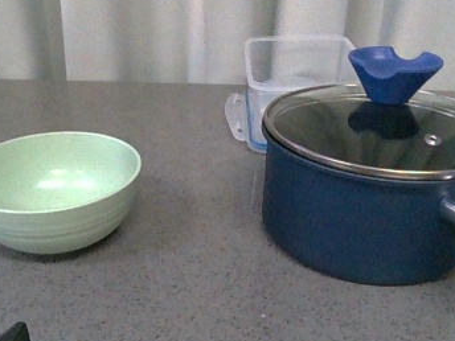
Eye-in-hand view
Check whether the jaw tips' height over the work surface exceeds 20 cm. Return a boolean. false
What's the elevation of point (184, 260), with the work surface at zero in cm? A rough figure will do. 0 cm
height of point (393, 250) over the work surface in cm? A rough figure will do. 3 cm
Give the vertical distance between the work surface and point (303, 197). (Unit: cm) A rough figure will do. 6 cm
